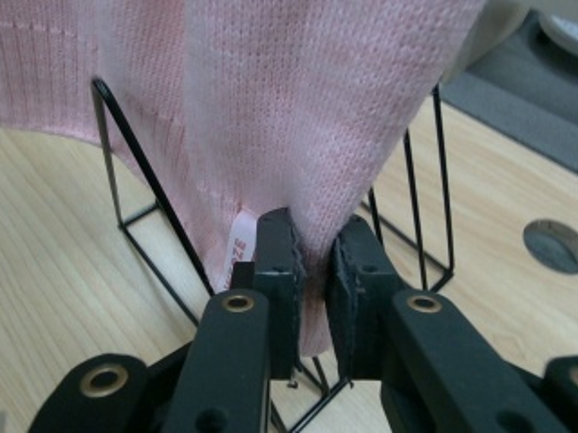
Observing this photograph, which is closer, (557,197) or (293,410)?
(293,410)

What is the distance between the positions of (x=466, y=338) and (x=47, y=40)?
0.148 meters

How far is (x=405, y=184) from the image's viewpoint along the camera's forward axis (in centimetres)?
33.1

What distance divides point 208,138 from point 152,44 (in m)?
0.030

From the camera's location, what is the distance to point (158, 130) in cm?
13.4

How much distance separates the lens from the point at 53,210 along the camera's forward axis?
0.987 ft

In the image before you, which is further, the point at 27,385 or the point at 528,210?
the point at 528,210

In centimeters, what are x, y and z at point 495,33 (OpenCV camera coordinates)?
(76.2, -67.7, 146.5)

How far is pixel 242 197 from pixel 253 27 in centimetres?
5.7

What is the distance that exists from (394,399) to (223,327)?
0.034 m

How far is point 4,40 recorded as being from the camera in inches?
4.72

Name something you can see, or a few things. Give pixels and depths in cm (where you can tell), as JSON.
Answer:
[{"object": "black wire stand", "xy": [156, 208]}, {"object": "pink beanie", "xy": [255, 109], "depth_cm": 11.3}, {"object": "small white label", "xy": [242, 248], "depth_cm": 14.0}]

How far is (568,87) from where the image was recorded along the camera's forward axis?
1406 mm

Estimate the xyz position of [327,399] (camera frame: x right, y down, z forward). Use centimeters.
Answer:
(2.2, 10.6, 22.7)

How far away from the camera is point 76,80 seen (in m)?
0.146

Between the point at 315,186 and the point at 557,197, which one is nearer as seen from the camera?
the point at 315,186

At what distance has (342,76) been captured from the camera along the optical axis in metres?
0.079

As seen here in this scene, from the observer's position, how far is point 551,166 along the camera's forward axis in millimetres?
352
